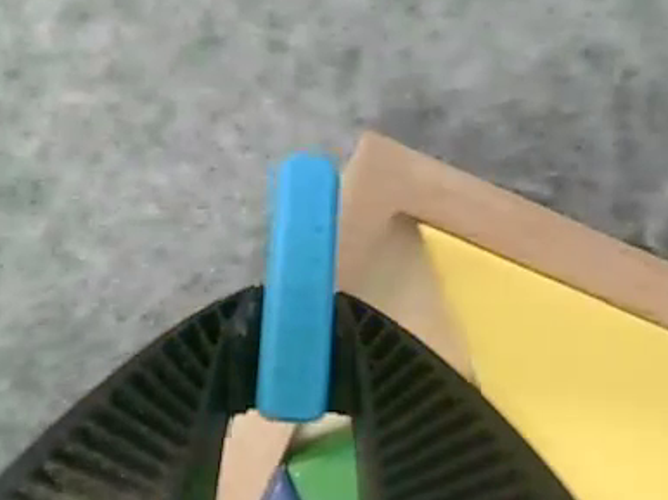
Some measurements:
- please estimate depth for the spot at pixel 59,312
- 15.3 centimetres
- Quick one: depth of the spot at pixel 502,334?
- 14.0 centimetres
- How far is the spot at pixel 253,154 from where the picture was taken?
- 14.4 centimetres
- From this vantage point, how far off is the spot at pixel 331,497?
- 15.0 centimetres
